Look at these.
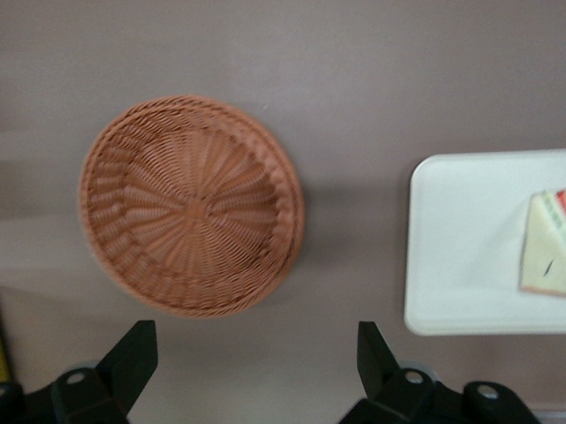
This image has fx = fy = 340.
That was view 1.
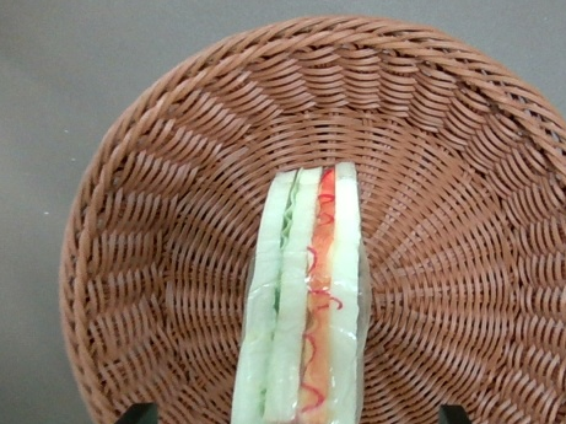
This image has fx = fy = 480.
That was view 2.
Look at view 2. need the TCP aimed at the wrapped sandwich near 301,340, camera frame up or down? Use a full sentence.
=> To aim directly at the wrapped sandwich near 301,340, the end effector must shift, in its own camera frame, up.
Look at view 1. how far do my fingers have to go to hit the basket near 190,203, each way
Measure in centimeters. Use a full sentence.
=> To bring the fingertips to the basket near 190,203, the gripper must move 11.9 centimeters left, 1.7 centimeters up and 32.4 centimeters forward.
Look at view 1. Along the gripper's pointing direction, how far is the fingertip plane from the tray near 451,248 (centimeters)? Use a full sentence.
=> Depth-wise, along the approach, the tray near 451,248 lies in front of the fingers by 31.8 centimeters.
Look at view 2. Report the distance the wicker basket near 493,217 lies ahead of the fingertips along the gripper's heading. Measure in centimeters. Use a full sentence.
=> The gripper's remaining advance to be level with the wicker basket near 493,217 is 12.5 centimeters.
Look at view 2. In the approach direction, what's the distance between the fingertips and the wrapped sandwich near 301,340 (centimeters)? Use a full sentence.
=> Only counting the approach direction, the wrapped sandwich near 301,340 is forward of the fingertip plane by 3.4 centimeters.
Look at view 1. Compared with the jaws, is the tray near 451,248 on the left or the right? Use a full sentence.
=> The side of the gripper that the tray near 451,248 is on is the right.
